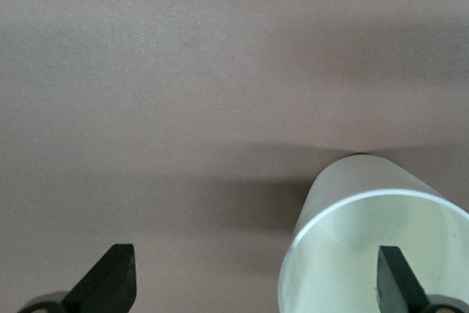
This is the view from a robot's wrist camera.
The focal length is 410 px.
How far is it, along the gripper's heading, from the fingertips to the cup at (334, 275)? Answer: 3.0 centimetres
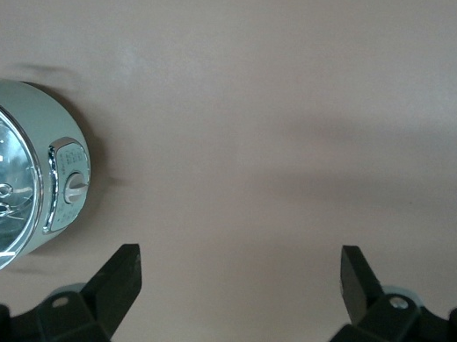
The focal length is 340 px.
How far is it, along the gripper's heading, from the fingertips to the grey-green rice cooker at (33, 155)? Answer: 22.0 centimetres
